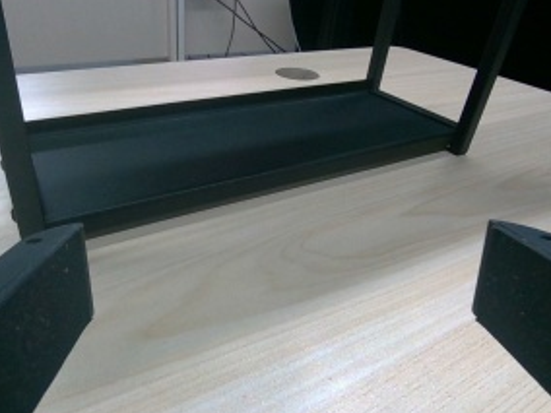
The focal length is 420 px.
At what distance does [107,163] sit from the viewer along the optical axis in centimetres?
28.0

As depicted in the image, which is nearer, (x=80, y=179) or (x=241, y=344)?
(x=241, y=344)

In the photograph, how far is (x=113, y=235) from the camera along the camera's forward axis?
23.3cm

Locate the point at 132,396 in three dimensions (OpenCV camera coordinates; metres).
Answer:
(-0.054, 0.071, 0.154)

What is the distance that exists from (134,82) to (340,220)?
1.061ft

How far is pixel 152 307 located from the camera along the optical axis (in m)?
0.19

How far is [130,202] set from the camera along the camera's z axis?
23.3 centimetres

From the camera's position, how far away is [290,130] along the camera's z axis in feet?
1.16

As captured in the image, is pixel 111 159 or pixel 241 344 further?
pixel 111 159

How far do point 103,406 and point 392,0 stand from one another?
417mm

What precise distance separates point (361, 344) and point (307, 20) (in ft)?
4.39

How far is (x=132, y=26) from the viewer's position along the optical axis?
1307 millimetres

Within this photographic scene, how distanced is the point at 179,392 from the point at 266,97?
30.4 cm

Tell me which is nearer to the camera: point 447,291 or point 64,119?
point 447,291

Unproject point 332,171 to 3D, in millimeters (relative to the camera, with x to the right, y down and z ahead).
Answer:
(41, -25, 309)

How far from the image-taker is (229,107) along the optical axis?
1.267 ft

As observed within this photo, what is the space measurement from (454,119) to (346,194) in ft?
0.83

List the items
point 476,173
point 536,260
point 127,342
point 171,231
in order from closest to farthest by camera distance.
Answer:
point 536,260 < point 127,342 < point 171,231 < point 476,173

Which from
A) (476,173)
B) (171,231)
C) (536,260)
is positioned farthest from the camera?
(476,173)

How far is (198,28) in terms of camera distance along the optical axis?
56.00 inches

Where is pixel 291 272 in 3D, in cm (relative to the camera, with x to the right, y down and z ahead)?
(0.8, 3.5, 22.4)

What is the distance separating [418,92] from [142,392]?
494 millimetres

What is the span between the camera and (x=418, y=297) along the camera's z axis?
0.22 meters
